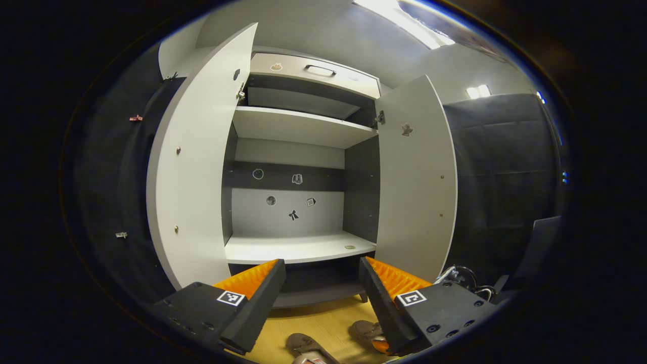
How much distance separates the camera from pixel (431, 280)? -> 27.8 cm
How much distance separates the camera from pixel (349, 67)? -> 52.8 cm
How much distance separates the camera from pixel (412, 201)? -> 40.0 cm
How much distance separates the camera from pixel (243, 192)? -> 62.5 cm
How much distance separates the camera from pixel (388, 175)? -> 50.0 cm
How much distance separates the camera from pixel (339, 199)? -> 78.8 cm
